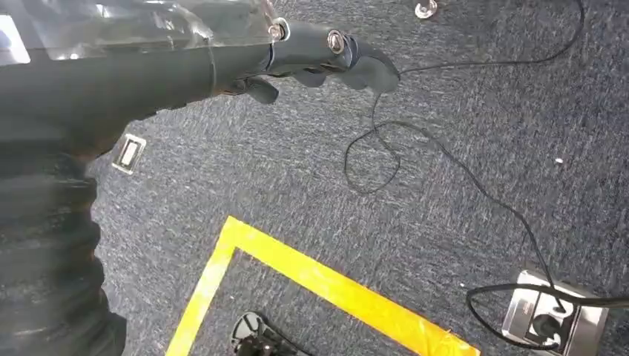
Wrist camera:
**Question:** Give the pixel coordinates of the carpet. If something is missing from the image, reply not visible.
**Answer:** (x=445, y=89)

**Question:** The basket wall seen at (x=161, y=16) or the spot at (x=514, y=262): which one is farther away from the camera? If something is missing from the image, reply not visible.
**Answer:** not visible

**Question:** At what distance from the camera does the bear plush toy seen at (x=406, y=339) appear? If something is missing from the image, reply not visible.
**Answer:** not visible

